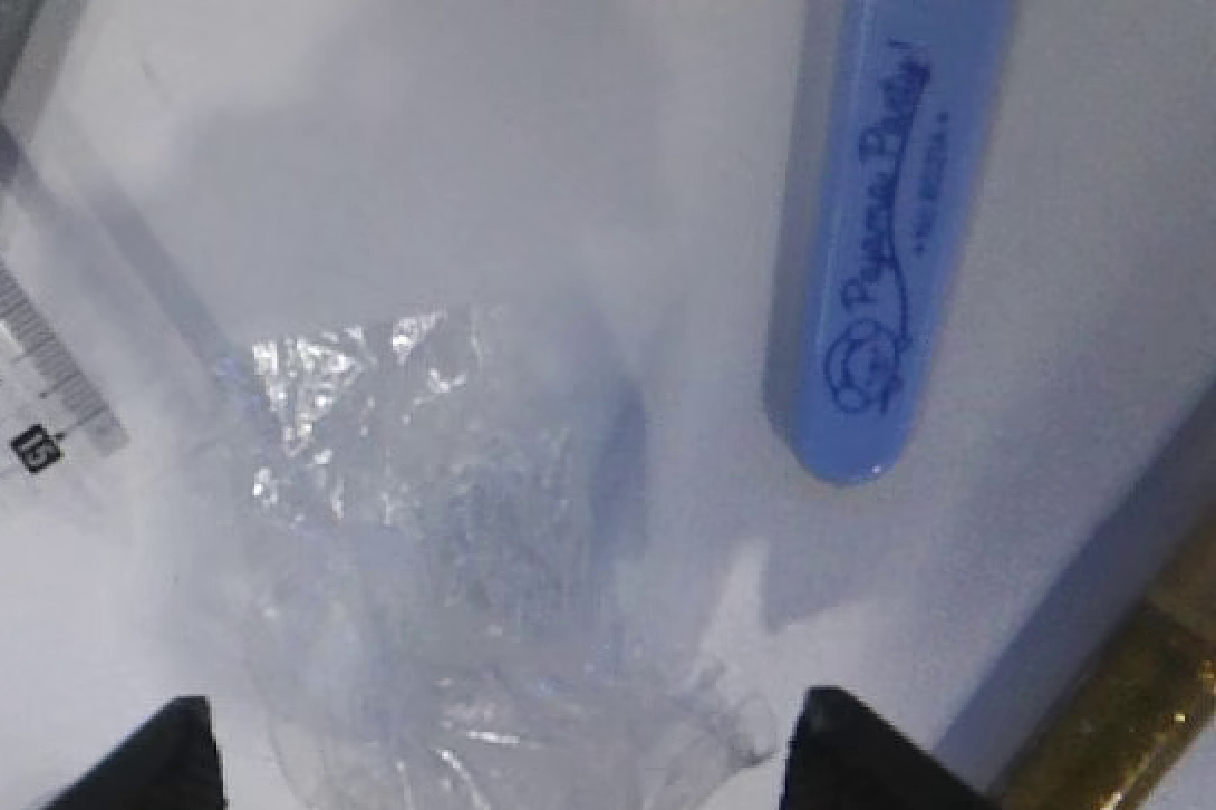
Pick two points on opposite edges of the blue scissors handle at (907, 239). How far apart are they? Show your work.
Actual span ~ 1.7 cm
Edge pixels: (817, 227), (961, 247)
Span in pixels = sqrt((961 - 817)**2 + (247 - 227)**2) = 145 px
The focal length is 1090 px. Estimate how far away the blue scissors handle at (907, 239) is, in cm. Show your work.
Depth = focal length * actual span / span in pixels = 1090 * 1.7 / 145 = 12.8 cm
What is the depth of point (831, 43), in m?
0.13
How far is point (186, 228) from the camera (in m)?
0.14
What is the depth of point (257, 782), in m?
0.16
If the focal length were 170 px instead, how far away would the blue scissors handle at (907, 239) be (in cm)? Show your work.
Depth = focal length * actual span / span in pixels = 170 * 1.7 / 145 = 2.0 cm
